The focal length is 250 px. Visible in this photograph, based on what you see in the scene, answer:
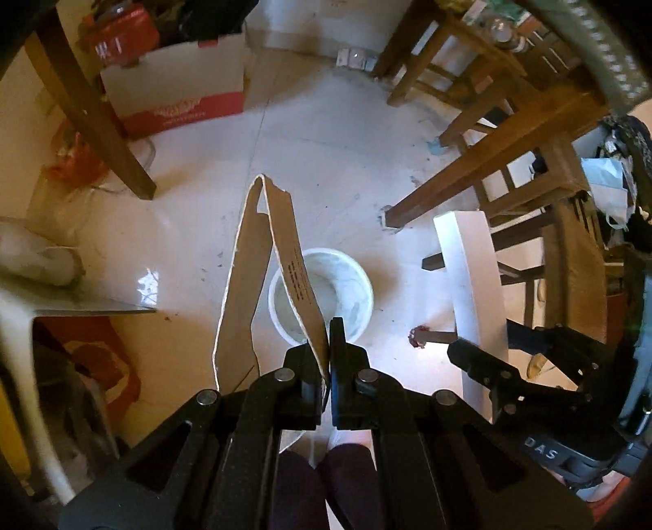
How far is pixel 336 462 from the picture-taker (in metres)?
0.439

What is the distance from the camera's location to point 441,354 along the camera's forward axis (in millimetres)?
671

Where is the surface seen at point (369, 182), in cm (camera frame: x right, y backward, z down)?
(13.0, -70.5, -23.6)

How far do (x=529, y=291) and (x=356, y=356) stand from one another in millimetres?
782

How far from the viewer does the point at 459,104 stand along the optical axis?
729mm

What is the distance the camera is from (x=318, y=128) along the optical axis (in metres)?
0.698

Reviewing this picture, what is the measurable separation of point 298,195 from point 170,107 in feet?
1.506

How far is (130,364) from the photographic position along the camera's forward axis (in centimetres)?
43.9

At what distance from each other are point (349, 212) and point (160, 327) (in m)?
0.568

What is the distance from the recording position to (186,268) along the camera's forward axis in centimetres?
53.3

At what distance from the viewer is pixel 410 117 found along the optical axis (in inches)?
32.21

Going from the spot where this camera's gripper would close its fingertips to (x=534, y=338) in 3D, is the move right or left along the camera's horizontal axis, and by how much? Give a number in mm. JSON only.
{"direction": "right", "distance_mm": 166}

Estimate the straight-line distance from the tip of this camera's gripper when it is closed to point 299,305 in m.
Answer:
0.039

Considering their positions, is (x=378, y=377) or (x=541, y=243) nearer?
(x=378, y=377)

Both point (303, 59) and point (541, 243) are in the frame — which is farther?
point (541, 243)

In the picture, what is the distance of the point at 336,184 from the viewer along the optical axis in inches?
26.56

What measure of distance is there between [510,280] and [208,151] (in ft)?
3.285

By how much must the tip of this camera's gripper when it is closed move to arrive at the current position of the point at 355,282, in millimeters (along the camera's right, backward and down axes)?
(57, -352, 2)

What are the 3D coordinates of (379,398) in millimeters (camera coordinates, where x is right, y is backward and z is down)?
(17, -68, 41)

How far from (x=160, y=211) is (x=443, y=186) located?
663mm

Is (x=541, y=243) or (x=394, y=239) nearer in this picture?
(x=394, y=239)

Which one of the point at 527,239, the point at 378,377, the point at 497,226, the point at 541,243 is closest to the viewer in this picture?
the point at 378,377

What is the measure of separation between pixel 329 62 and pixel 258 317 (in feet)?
3.227

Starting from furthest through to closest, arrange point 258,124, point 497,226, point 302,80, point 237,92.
point 497,226
point 302,80
point 258,124
point 237,92

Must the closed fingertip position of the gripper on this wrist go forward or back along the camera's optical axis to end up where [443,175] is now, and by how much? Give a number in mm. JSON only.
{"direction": "forward", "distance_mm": 308}

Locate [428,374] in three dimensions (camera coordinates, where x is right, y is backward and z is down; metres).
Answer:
(0.304, -0.649, 0.327)

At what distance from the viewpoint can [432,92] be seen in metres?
0.704
